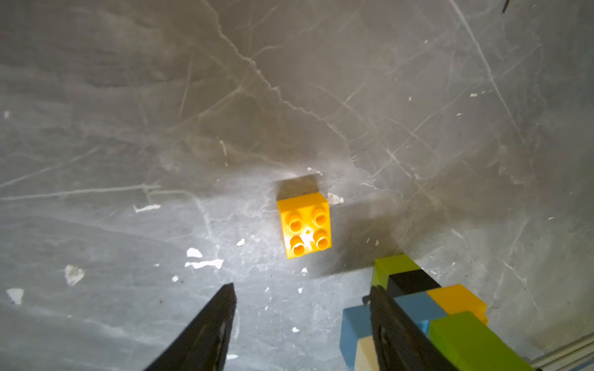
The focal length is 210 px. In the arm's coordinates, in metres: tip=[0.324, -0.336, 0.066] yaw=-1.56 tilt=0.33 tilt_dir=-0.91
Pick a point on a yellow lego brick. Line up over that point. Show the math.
Yellow lego brick: pixel (304, 211)
Going straight down, the gripper lands at: (277, 234)
Offset right in the image ≈ 0.014 m
Offset up in the image ≈ 0.023 m
Image right, in the arm's axes = (cos(yaw), sin(yaw)) = (cos(-1.56), sin(-1.56)) = (0.011, -1.000)
Image up, in the arm's axes = (-sin(yaw), cos(yaw)) = (1.000, 0.011)
Move = offset right × image right + offset up × image up = 0.014 × (0.011, -1.000) + 0.023 × (1.000, 0.011) = (0.023, -0.014) m
Target = tip + move = (0.324, -0.336) + (0.023, -0.014) = (0.347, -0.350) m
Length of the move = √(0.023² + (-0.014)²) = 0.027 m
Lined up before moving (within 0.02 m)? 0.027 ≥ 0.02, so no
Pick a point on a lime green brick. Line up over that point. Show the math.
Lime green brick: pixel (394, 264)
Going straight down, the gripper lands at: (277, 234)
Offset right in the image ≈ 0.097 m
Offset up in the image ≈ -0.036 m
Image right, in the arm's axes = (cos(yaw), sin(yaw)) = (cos(-1.56), sin(-1.56)) = (0.011, -1.000)
Image up, in the arm's axes = (-sin(yaw), cos(yaw)) = (1.000, 0.011)
Move = offset right × image right + offset up × image up = 0.097 × (0.011, -1.000) + (-0.036) × (1.000, 0.011) = (-0.035, -0.097) m
Target = tip + move = (0.324, -0.336) + (-0.035, -0.097) = (0.289, -0.433) m
Length of the move = √((-0.035)² + (-0.097)²) = 0.103 m
Lined up before moving (within 0.02 m)? 0.103 ≥ 0.02, so no
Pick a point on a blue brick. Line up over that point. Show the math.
Blue brick: pixel (417, 304)
Going straight down, the gripper lands at: (277, 234)
Offset right in the image ≈ 0.084 m
Offset up in the image ≈ -0.036 m
Image right, in the arm's axes = (cos(yaw), sin(yaw)) = (cos(-1.56), sin(-1.56)) = (0.011, -1.000)
Image up, in the arm's axes = (-sin(yaw), cos(yaw)) = (1.000, 0.011)
Move = offset right × image right + offset up × image up = 0.084 × (0.011, -1.000) + (-0.036) × (1.000, 0.011) = (-0.035, -0.084) m
Target = tip + move = (0.324, -0.336) + (-0.035, -0.084) = (0.289, -0.420) m
Length of the move = √((-0.035)² + (-0.084)²) = 0.091 m
Lined up before moving (within 0.02 m)? 0.091 ≥ 0.02, so no
